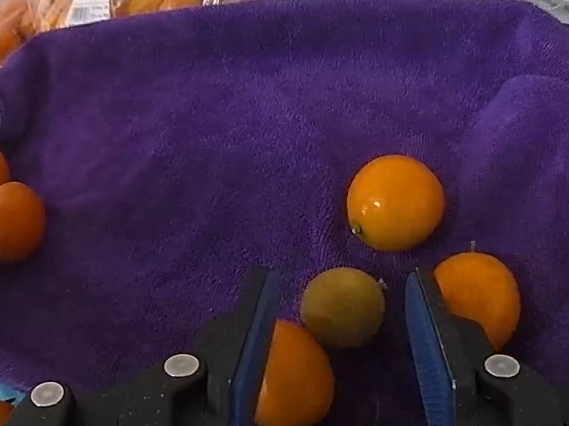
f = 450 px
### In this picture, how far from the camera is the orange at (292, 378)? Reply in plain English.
Along the camera's viewing axis, the orange at (292, 378) is 0.113 m out.

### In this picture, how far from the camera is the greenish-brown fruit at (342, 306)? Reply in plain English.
Along the camera's viewing axis, the greenish-brown fruit at (342, 306) is 0.128 m out.

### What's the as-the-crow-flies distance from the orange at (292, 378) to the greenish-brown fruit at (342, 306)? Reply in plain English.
Measured point to point, the orange at (292, 378) and the greenish-brown fruit at (342, 306) are 0.026 m apart.

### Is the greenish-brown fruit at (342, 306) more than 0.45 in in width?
yes

